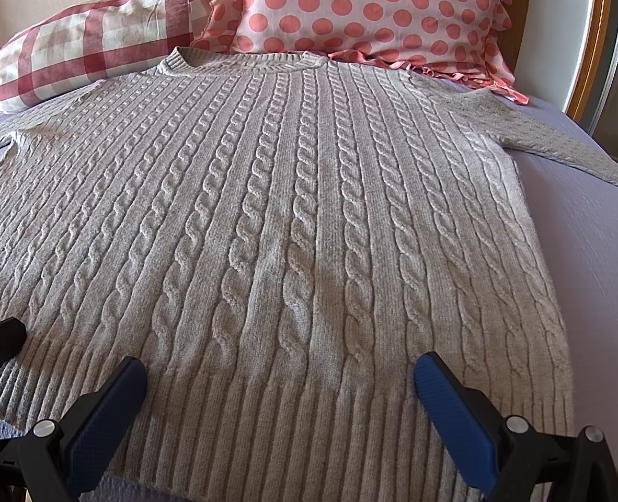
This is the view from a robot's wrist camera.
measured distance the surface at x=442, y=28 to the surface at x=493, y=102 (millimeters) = 159
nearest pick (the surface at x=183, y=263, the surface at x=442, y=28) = surface at x=183, y=263
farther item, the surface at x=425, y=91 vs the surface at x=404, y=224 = surface at x=425, y=91
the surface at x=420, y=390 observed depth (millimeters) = 102
